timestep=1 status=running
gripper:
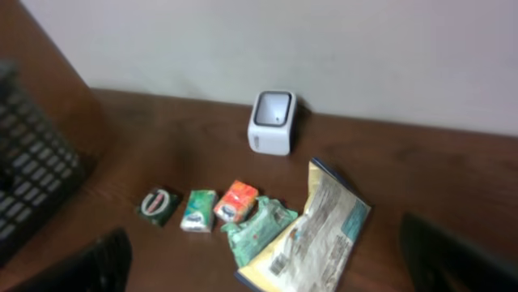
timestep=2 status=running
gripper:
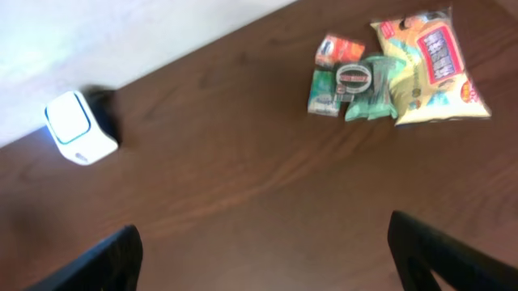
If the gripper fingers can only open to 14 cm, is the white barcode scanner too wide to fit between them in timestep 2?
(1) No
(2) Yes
(1)
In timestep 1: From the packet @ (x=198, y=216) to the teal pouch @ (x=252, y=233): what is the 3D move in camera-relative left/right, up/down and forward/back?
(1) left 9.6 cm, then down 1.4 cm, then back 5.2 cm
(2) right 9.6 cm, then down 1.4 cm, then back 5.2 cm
(2)
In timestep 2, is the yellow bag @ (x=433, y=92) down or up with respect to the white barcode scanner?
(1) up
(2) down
(1)
